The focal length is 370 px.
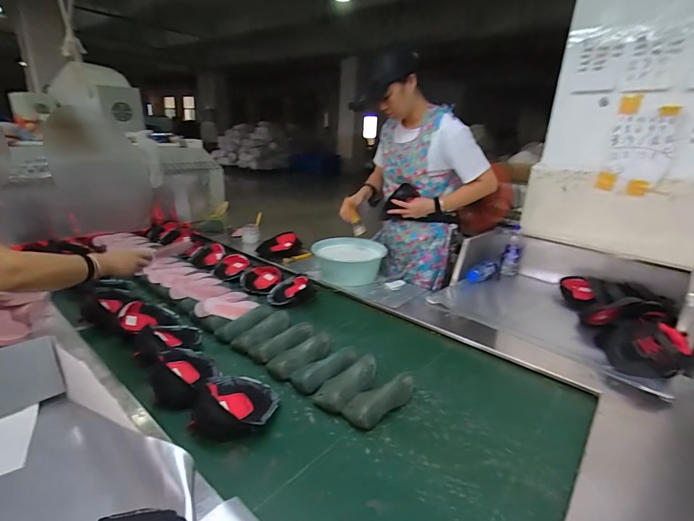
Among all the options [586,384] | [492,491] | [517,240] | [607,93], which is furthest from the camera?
[517,240]

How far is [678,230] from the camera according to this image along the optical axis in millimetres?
1369

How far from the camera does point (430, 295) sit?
144.0 cm

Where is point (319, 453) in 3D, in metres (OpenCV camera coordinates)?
(-0.056, 0.390, 0.737)

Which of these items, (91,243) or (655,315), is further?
(91,243)

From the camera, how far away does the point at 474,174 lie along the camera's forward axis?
1467 mm

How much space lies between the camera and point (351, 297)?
1.457 meters

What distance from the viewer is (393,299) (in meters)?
1.426

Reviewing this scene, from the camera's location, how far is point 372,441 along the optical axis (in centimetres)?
77.9

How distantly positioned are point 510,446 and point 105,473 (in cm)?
77.7

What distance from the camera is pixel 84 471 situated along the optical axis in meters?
0.627

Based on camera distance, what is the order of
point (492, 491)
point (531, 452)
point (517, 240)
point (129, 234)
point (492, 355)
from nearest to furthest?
point (492, 491) < point (531, 452) < point (492, 355) < point (517, 240) < point (129, 234)

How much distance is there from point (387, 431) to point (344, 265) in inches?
33.37

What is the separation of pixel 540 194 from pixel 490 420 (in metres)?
1.131

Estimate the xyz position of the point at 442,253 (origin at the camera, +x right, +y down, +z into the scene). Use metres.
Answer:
(0.406, -0.028, 1.551)

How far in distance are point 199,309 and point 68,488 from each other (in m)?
0.660

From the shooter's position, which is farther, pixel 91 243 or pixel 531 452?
pixel 91 243

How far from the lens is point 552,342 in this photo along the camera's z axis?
114.4 centimetres

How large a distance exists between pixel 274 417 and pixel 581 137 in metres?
1.556

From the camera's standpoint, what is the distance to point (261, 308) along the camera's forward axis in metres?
1.192

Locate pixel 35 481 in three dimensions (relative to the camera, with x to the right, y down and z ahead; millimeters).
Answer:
(-526, 374, 616)

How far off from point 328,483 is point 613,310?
1062 mm
